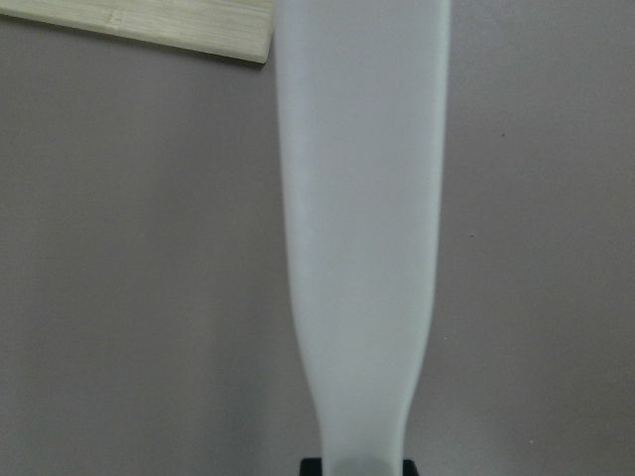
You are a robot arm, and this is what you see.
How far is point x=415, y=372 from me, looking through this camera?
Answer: 5.9 in.
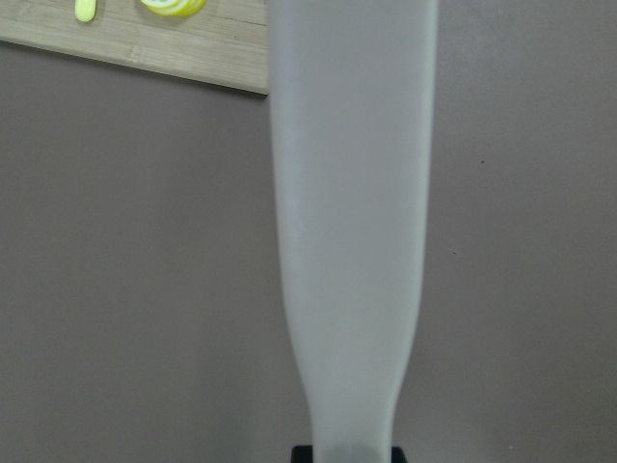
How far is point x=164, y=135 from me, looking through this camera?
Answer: 18.7 in.
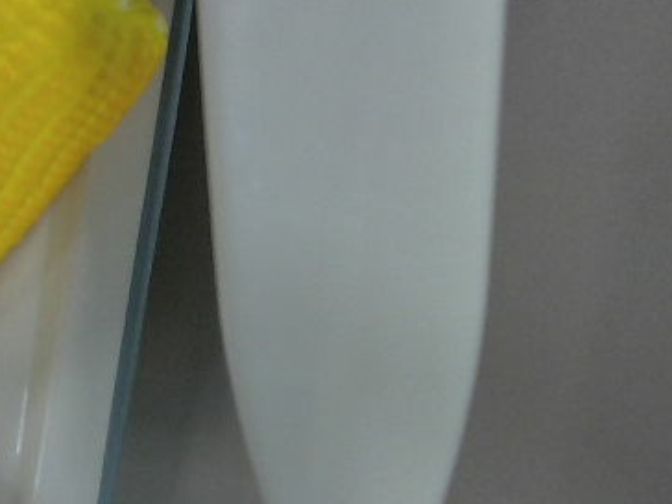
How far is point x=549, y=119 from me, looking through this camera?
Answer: 10.1 in.
